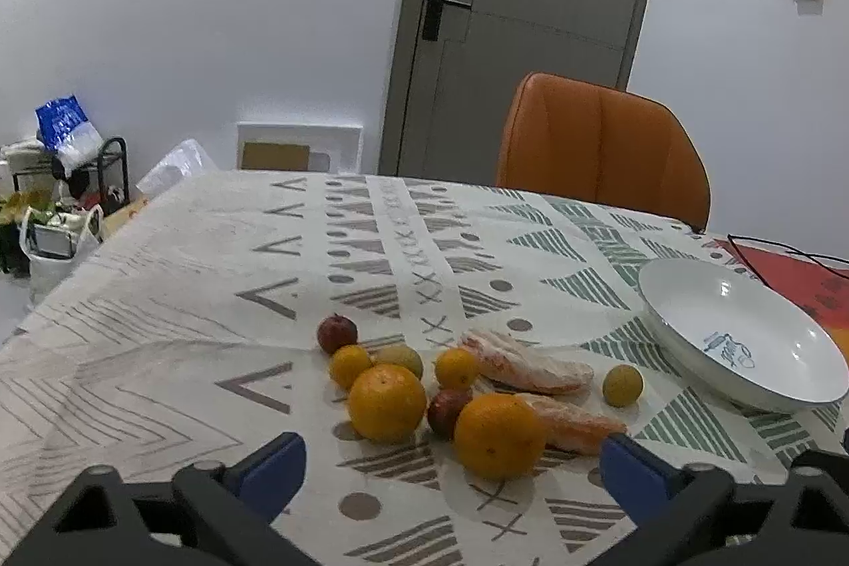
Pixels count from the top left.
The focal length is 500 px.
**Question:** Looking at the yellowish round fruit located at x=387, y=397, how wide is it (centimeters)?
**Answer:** The yellowish round fruit located at x=387, y=397: about 3.7 centimeters.

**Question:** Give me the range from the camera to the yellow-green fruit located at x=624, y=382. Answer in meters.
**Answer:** Looks like 0.292 meters.

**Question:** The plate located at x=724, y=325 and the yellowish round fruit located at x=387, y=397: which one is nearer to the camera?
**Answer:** The yellowish round fruit sits closer.

